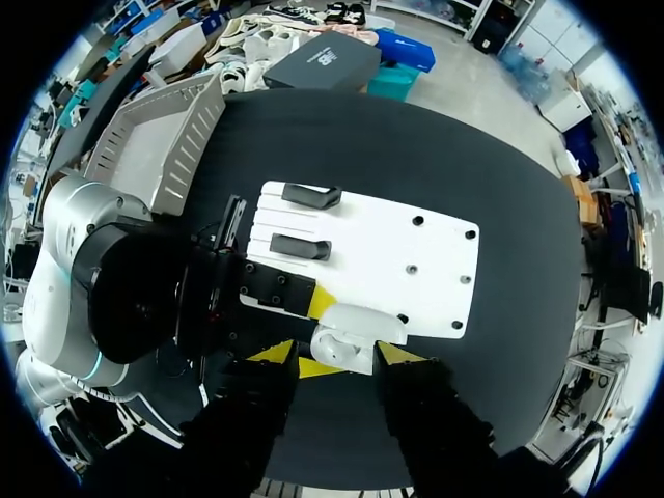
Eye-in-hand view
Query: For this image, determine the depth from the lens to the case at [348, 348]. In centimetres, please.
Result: It's roughly 11.3 cm from the lens.
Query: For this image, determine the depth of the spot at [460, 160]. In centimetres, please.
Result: It's roughly 27.2 cm from the lens.
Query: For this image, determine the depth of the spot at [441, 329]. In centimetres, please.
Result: It's roughly 25.0 cm from the lens.
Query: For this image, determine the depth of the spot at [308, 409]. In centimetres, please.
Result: It's roughly 25.2 cm from the lens.
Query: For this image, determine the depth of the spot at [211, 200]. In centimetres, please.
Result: It's roughly 26.8 cm from the lens.
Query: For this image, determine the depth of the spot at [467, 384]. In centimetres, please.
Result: It's roughly 25.2 cm from the lens.
